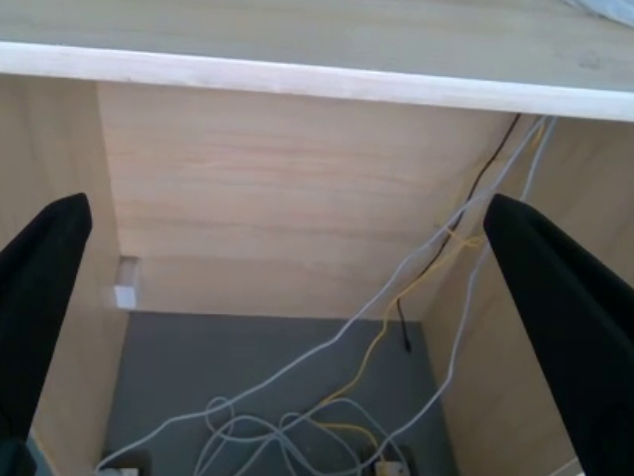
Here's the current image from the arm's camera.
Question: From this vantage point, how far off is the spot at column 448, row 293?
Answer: About 120.6 cm.

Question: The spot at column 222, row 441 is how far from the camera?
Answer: About 107.0 cm.

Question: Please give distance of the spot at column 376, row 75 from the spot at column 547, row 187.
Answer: About 69.7 cm.

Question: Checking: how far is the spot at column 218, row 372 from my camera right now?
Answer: About 115.7 cm.

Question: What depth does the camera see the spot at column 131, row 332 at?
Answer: About 117.8 cm.

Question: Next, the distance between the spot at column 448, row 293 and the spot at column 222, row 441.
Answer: About 58.5 cm.

